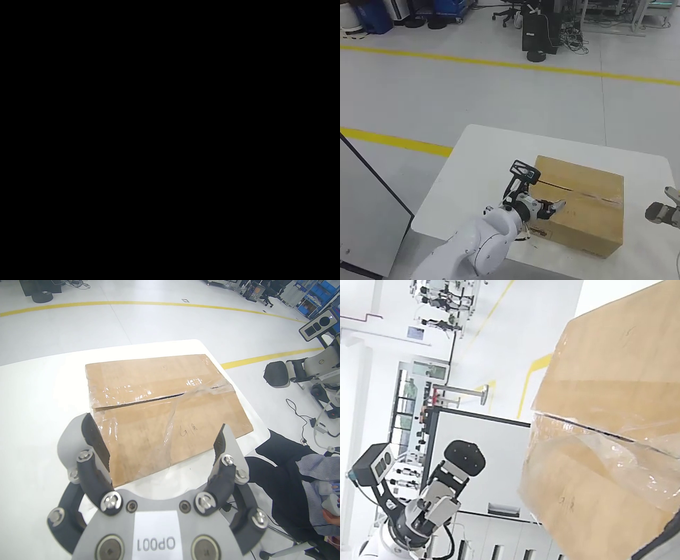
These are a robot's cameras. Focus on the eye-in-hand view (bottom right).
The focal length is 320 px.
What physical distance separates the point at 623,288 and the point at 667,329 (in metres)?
0.455

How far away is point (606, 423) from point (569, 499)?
8.0 cm

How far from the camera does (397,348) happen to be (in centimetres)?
579.1

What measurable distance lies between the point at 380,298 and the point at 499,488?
5.675 m

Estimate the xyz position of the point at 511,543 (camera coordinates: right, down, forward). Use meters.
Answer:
(0.014, 0.436, 1.096)

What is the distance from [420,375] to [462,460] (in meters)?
5.573

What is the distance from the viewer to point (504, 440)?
3.756 feet

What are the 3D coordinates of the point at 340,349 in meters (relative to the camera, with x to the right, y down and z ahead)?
(-3.089, -1.310, 5.640)

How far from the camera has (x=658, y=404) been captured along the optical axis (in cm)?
24.4

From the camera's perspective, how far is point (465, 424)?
3.538 feet

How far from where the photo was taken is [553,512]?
0.345 meters

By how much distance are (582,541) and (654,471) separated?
77mm

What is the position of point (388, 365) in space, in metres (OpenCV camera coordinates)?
(-2.186, -0.966, 5.766)

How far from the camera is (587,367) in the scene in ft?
1.091

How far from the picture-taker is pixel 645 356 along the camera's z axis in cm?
27.4

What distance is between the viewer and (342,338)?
5.628 metres

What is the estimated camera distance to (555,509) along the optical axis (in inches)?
13.50

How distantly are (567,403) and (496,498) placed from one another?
81.3cm
